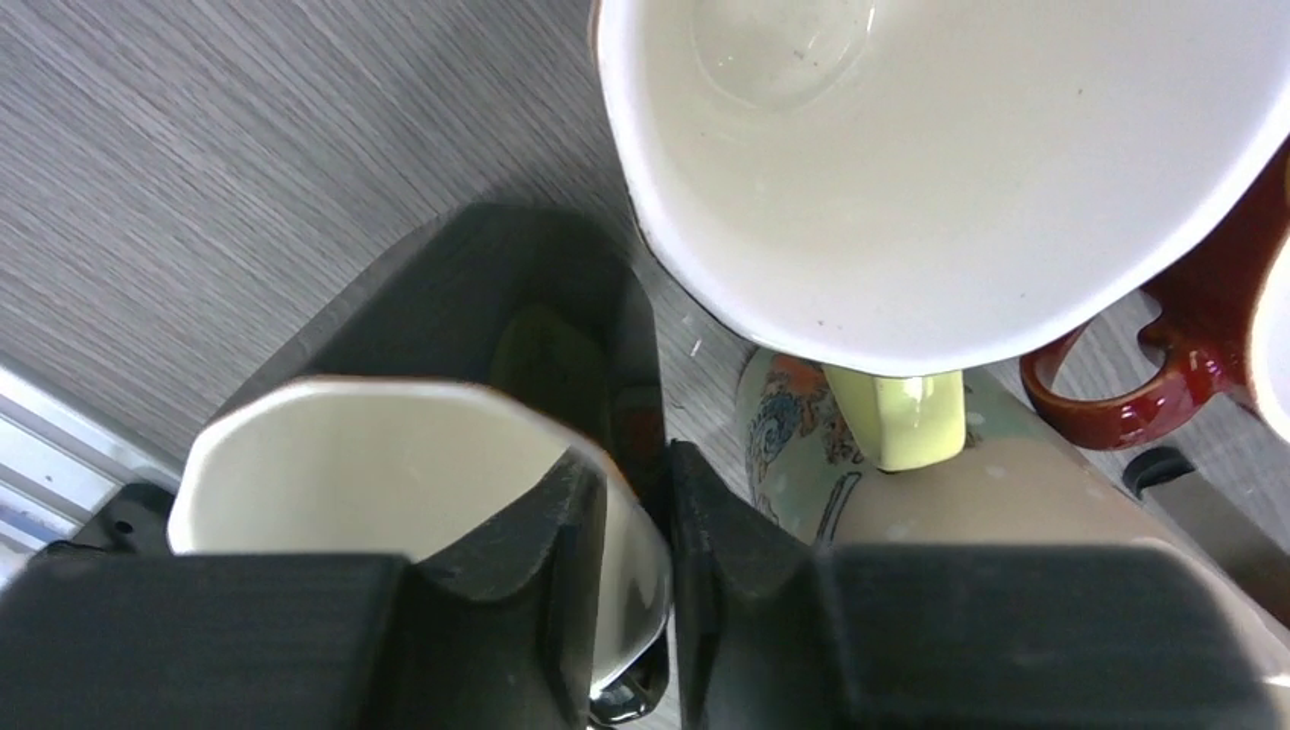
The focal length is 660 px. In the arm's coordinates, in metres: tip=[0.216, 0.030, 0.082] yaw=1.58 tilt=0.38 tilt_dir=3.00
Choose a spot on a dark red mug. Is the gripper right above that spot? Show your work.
Dark red mug: at (1216, 338)
Going straight down, the gripper lands at: (634, 447)
Gap right in the image ≈ 0.126 m
Gap up in the image ≈ 0.026 m
Image right, in the arm's axes = (cos(yaw), sin(yaw)) = (cos(1.58), sin(1.58)) = (-0.009, 1.000)
Image up, in the arm's axes = (-sin(yaw), cos(yaw)) = (-1.000, -0.009)
Move = gap right × image right + gap up × image up = 0.126 × (-0.009, 1.000) + 0.026 × (-1.000, -0.009) = (-0.027, 0.126) m
Goal = tip + move = (0.216, 0.030) + (-0.027, 0.126) = (0.189, 0.156) m
Distance to move = √((-0.027)² + 0.126²) = 0.129 m
Lined up (within 0.02 m)? 0.129 ≥ 0.02, so no
